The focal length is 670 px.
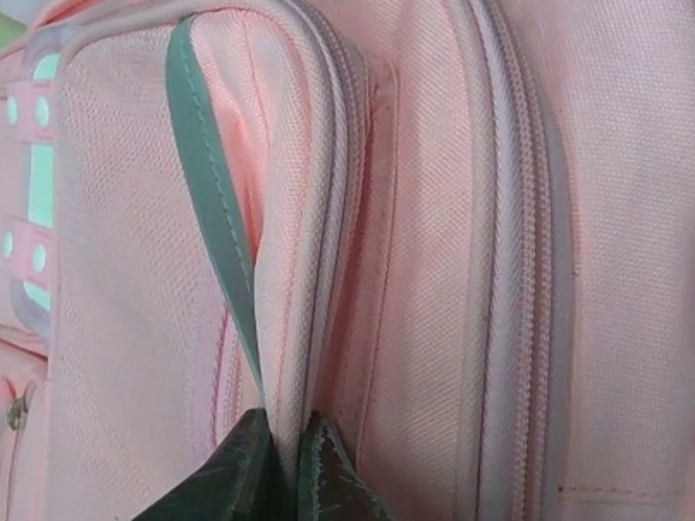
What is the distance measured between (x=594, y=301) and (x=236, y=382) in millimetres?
79

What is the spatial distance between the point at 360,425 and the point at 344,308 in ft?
0.08

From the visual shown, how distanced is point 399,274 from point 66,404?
0.11 m

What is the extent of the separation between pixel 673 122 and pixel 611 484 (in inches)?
3.00

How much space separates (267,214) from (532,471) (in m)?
0.07

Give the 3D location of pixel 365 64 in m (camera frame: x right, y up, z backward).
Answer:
(0.004, 0.040, -0.141)

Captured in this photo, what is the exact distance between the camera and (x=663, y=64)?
0.15 meters

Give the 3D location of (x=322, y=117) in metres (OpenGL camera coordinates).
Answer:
(-0.005, 0.027, -0.130)

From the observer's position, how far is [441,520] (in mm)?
130

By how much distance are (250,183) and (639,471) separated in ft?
0.34

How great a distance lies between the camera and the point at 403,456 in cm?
13.4

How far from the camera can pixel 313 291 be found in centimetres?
12.7

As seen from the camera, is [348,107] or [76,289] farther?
[76,289]

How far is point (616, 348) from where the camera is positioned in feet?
0.45

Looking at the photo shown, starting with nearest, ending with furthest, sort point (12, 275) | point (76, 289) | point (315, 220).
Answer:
point (315, 220) < point (76, 289) < point (12, 275)

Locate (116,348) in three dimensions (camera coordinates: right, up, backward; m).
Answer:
(-0.063, -0.024, -0.178)

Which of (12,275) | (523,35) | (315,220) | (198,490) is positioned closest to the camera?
(198,490)

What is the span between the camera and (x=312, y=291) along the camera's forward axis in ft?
0.41

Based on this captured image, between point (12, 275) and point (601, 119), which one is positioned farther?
point (12, 275)

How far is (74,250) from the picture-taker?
18.9 centimetres

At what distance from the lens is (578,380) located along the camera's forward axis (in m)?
0.14

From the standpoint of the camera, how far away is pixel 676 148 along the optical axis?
0.14m

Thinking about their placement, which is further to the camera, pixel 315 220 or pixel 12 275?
pixel 12 275
